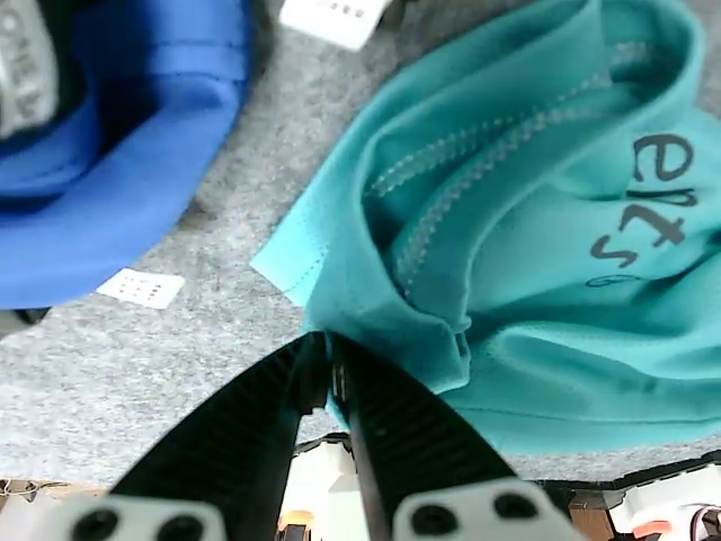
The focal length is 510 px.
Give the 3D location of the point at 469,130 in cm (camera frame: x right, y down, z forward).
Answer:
(2.7, -2.9, 11.3)

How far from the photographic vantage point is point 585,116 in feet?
0.35

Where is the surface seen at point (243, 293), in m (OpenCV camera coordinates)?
(-0.034, 0.010, 0.167)

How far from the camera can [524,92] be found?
10.7cm

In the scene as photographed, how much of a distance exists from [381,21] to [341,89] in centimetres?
3.4

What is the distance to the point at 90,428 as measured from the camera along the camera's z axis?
0.764 feet

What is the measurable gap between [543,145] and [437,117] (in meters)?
0.02

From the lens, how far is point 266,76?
4.45 inches

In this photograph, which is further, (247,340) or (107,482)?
(107,482)

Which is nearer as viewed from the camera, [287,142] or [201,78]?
[201,78]

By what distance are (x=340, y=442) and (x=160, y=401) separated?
0.285 feet

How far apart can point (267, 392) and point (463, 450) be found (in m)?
0.04

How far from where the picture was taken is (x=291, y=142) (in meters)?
0.13

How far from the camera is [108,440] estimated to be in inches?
9.54

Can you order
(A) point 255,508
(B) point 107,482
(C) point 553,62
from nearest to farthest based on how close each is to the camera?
(A) point 255,508 → (C) point 553,62 → (B) point 107,482

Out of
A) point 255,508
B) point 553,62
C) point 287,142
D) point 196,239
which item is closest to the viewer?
point 255,508

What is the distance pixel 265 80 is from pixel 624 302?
10.8cm

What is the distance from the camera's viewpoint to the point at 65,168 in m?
0.09

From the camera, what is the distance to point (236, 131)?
0.12 m

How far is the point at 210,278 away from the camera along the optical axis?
162 mm

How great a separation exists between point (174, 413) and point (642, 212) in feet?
0.64

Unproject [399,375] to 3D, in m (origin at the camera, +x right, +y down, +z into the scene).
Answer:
(0.011, 0.025, 0.111)

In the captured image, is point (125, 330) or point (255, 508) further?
point (125, 330)
